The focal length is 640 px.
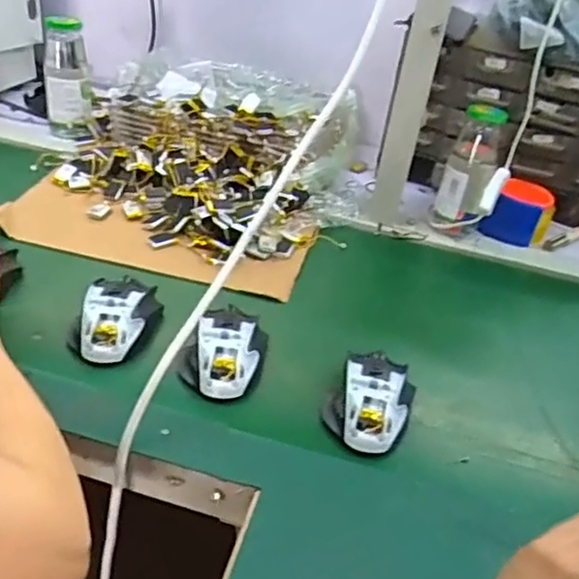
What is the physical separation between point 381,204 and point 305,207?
0.11m

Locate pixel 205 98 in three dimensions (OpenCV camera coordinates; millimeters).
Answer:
(-125, -283, 956)

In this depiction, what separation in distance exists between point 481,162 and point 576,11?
222 millimetres

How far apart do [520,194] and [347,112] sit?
12.30 inches

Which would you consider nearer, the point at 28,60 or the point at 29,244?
the point at 29,244

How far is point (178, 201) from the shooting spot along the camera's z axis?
0.81 metres

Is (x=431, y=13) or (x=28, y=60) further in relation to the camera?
(x=28, y=60)

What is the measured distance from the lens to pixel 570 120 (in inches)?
35.44

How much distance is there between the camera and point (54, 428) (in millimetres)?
445

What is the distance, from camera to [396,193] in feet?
2.84

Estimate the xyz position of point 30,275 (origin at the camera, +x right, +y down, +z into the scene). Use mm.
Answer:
(-278, -15, 693)

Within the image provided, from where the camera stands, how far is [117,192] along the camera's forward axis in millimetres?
846

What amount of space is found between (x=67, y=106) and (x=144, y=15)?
0.839 feet

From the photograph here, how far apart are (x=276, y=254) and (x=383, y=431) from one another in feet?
0.97

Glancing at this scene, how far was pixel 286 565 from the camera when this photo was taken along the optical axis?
0.52 meters

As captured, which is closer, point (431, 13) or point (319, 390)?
point (319, 390)

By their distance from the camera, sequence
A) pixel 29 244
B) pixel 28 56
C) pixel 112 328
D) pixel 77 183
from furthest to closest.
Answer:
1. pixel 28 56
2. pixel 77 183
3. pixel 29 244
4. pixel 112 328

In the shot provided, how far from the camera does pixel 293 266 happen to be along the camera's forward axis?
0.76 m

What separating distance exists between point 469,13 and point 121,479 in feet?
2.91

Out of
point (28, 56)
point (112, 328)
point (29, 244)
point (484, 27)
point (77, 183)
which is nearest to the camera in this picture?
point (112, 328)

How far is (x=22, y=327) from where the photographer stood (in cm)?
61.8

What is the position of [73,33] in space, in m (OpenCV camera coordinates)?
(-0.309, -0.365, 0.924)

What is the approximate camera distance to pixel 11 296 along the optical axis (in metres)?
0.66
